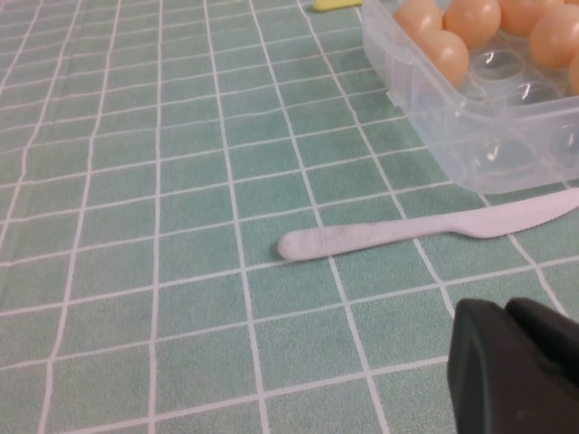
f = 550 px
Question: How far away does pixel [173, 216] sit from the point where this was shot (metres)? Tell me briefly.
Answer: 0.351 metres.

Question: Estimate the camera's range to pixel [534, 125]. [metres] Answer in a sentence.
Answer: Its depth is about 0.290 metres.

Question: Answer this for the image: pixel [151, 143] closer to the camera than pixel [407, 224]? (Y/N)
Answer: N

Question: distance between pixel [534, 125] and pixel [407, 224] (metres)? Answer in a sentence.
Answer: It comes to 0.084 metres.

